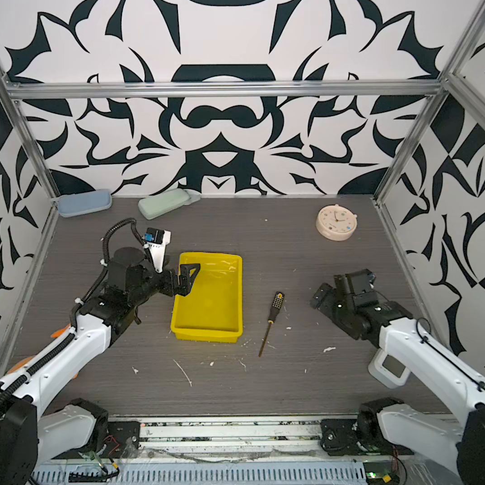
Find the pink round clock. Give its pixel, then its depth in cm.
(337, 222), 112.9 cm
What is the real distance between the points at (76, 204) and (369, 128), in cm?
99.3
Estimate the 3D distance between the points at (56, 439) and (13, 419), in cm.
18.2
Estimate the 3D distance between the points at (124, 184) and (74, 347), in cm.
80.9
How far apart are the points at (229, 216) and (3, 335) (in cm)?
76.8
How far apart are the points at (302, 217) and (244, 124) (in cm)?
36.8
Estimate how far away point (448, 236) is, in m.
0.939
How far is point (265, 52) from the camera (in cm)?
89.8
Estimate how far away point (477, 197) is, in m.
0.843
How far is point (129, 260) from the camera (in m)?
0.631
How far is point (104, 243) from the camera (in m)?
0.598
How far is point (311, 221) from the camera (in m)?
1.170
